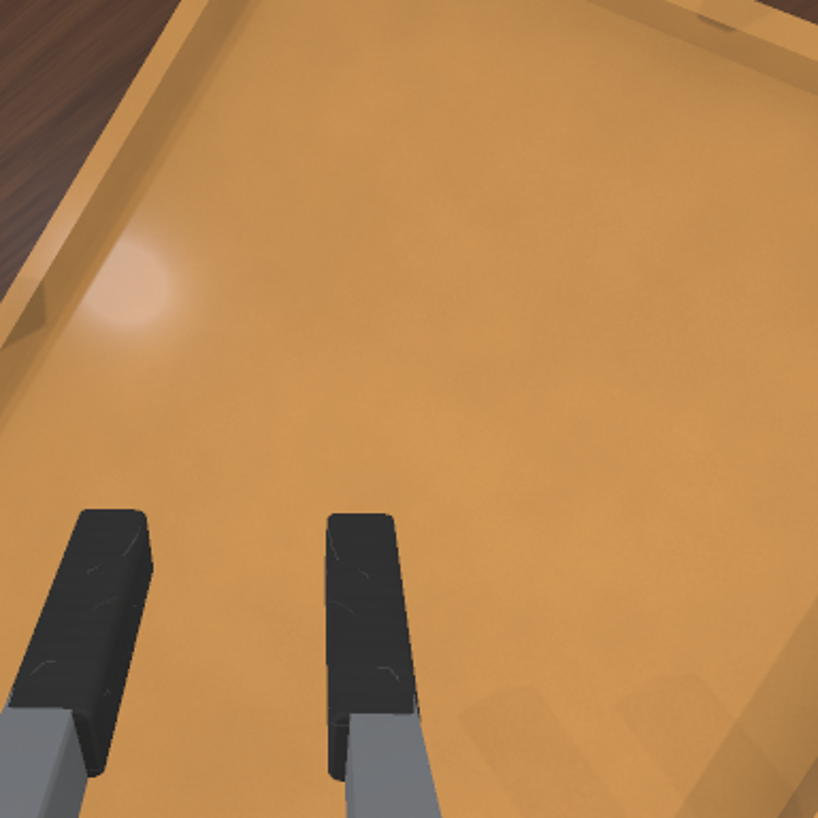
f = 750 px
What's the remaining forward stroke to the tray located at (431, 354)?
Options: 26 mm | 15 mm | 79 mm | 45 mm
79 mm
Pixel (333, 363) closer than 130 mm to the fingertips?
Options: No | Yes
Yes
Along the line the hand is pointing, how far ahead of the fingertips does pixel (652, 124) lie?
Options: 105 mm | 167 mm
105 mm
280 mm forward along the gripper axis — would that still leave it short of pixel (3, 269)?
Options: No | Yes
No
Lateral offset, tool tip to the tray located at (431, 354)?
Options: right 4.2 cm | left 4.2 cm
right 4.2 cm
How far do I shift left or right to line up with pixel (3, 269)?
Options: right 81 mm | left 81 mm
left 81 mm
